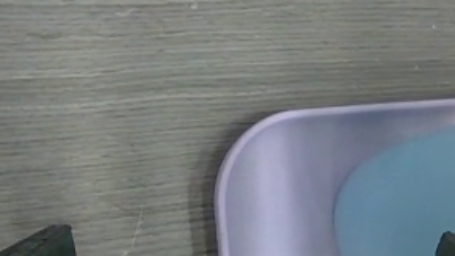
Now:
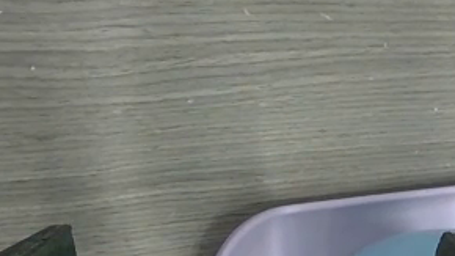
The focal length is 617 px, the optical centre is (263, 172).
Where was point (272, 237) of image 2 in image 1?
[277, 144]
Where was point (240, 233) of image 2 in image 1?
[248, 136]
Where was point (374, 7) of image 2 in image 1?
out of view
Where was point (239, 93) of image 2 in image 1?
[242, 0]
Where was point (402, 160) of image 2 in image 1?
[402, 76]
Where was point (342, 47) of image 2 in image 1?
out of view
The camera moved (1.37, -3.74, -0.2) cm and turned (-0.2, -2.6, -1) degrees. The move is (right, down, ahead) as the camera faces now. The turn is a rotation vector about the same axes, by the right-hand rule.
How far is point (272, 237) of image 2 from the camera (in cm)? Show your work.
Match in image 1: (277, 144)
Lens distortion: small
Corrected for the turn = (277, 144) rotated by (0.2, 2.6, 1) degrees = (306, 142)
Parallax in y = 142 - 237 = -95 px
Pixels from centre = 142 - 172 = -30 px
Depth = (focal length · move down - pixels from centre · move ahead) / parallax = (617 · (-3.74) - (-30) · (-0.2)) / (-95) = (-2307.58 - 6) / (-95) = -2313.58 / (-95) = 24.4 cm
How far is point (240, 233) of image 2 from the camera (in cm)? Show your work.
Match in image 1: (248, 136)
Lens distortion: small
Corrected for the turn = (248, 136) rotated by (0.2, 2.6, 1) degrees = (277, 134)
Parallax in y = 134 - 233 = -99 px
Pixels from centre = 134 - 172 = -38 px
Depth = (focal length · move down - pixels from centre · move ahead) / parallax = (617 · (-3.74) - (-38) · (-0.2)) / (-99) = (-2307.58 - 7.6) / (-99) = -2315.18 / (-99) = 23.4 cm
